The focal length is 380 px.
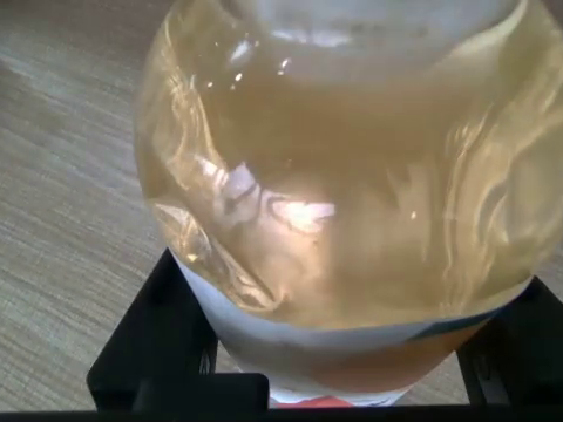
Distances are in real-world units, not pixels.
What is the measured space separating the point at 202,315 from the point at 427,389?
0.442 ft

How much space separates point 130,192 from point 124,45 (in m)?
0.10

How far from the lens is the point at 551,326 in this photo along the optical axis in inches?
2.83

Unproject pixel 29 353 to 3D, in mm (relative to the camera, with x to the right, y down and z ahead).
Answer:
(-123, 70, 190)

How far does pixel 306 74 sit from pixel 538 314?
0.18 meters

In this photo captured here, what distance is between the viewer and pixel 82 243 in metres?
0.20

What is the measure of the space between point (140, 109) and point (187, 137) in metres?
0.04

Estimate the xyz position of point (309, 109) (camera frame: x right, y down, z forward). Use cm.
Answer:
(1.5, -5.6, 21.2)

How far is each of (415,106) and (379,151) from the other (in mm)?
34

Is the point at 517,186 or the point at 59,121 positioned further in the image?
the point at 59,121

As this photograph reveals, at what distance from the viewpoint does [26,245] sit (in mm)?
207

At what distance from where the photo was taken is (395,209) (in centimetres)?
18.6

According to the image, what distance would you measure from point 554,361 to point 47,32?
31.0 centimetres

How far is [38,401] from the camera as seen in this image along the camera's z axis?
0.18 m

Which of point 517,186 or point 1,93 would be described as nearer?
point 517,186

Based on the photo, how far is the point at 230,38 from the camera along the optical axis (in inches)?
9.04

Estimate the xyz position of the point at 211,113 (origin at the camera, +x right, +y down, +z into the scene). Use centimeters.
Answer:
(-3.9, -5.5, 21.5)

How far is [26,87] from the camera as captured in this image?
0.786 ft

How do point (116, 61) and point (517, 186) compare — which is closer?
point (517, 186)

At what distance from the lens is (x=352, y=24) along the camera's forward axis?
22.0 centimetres

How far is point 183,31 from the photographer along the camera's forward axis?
234mm
